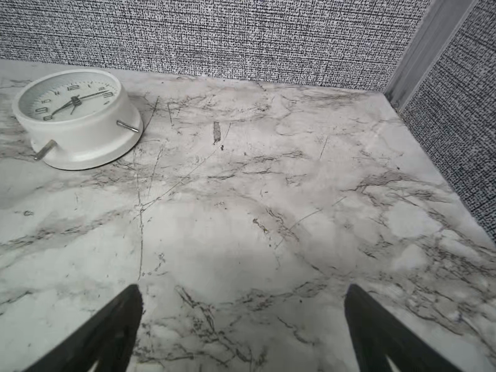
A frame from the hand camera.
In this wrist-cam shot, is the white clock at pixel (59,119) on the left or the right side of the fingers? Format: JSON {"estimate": "left"}
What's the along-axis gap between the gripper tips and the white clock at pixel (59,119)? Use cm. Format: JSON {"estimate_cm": 15.4}
